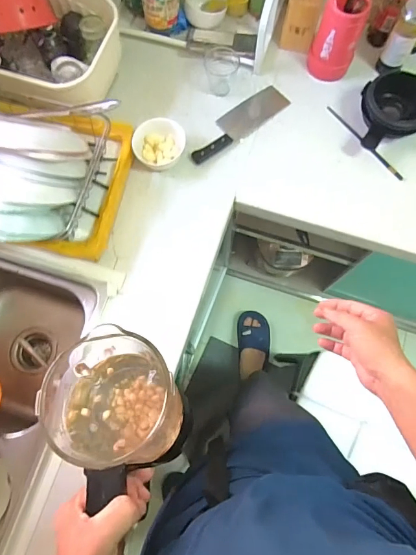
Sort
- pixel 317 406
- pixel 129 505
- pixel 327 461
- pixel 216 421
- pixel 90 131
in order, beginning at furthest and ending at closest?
pixel 216 421, pixel 317 406, pixel 90 131, pixel 327 461, pixel 129 505

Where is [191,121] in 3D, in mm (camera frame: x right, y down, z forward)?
(-37, -352, 823)

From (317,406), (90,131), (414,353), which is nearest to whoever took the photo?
(90,131)

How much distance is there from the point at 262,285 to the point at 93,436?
0.996m

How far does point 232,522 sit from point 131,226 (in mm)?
574

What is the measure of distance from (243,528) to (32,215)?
55.9 centimetres

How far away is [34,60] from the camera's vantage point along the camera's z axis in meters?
0.755

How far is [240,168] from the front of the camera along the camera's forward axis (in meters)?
0.803

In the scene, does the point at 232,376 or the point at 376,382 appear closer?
the point at 376,382

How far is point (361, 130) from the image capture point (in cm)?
79.2

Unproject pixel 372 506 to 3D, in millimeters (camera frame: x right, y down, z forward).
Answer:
(182, 252, 402)

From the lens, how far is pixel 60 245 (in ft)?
2.335

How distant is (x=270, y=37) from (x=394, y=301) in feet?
3.455

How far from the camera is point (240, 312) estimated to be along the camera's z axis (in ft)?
4.648

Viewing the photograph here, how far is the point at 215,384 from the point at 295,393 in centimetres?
50.7

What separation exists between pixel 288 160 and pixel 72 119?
466 millimetres

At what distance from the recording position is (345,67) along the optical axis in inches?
32.45

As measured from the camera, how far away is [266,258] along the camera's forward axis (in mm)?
1301

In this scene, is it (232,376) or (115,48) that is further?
(232,376)

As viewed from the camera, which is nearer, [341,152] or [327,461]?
[327,461]

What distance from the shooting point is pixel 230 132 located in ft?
2.686

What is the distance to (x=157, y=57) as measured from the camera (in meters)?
0.843

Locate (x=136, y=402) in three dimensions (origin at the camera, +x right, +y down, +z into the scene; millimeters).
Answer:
(-101, 176, 512)
